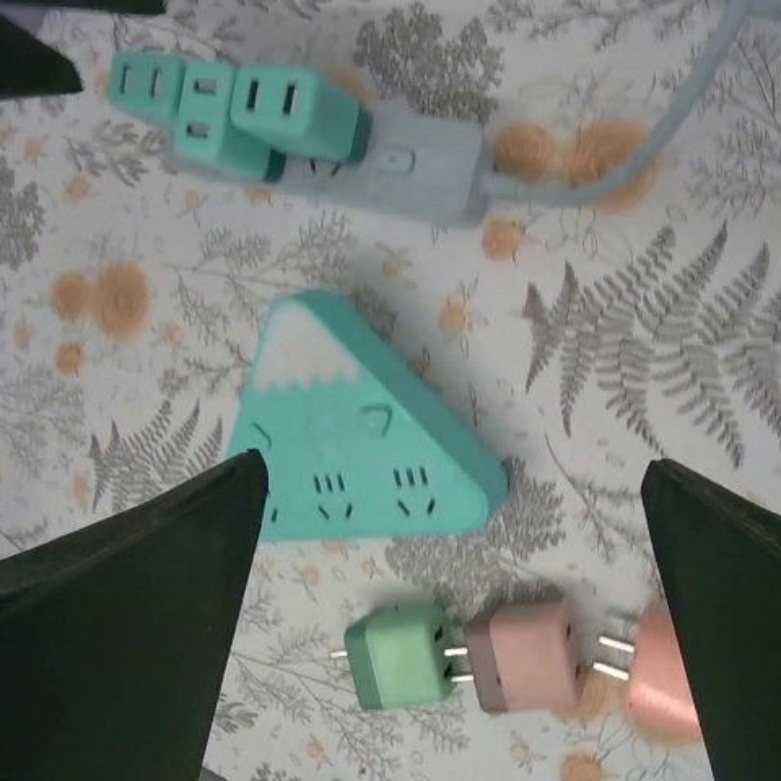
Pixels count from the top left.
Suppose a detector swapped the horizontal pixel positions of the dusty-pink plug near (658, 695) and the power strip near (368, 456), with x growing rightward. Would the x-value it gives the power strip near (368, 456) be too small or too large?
Too large.
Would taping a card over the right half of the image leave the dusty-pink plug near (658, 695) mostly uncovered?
No.
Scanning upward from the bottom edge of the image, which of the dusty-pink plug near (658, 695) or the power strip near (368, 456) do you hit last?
The power strip.
